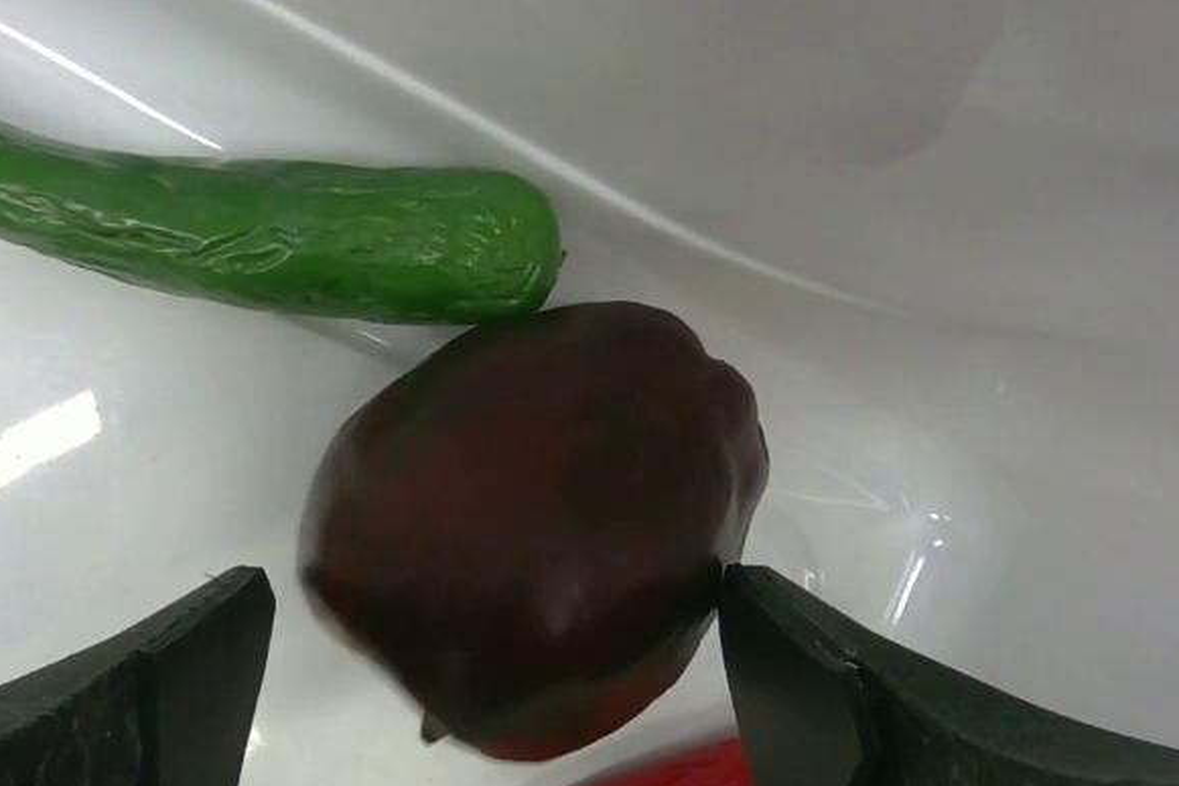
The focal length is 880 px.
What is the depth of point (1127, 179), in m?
0.19
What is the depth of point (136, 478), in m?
0.18
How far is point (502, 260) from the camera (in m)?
0.15
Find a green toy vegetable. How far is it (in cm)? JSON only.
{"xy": [305, 236], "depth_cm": 14.9}
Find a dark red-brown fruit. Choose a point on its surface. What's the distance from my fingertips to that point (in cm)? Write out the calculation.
Where the fingertips would meet: pixel (495, 583), depth: about 14.9 cm
Dark red-brown fruit: pixel (538, 490), depth: about 13.0 cm
Forward = object depth - fingertip depth = 13.0 - 14.9 = -1.9 cm
Right of the fingertips: about 0.7 cm
Down from the fingertips: about -1.6 cm
Total distance = sqrt(forward^2 + right^2 + down^2) = sqrt((-1.9)^2 + 0.7^2 + (-1.6)^2) = 2.6 cm
